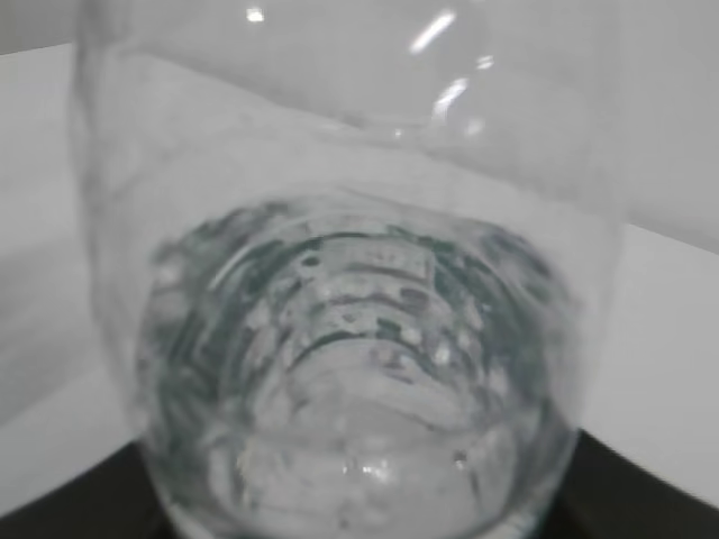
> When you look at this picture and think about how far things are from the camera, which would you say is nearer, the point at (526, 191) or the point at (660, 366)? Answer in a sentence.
That's the point at (660, 366).
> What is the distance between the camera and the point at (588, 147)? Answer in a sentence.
It's 45.0 centimeters away.
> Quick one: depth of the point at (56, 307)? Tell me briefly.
Estimated at 33.1 centimeters.
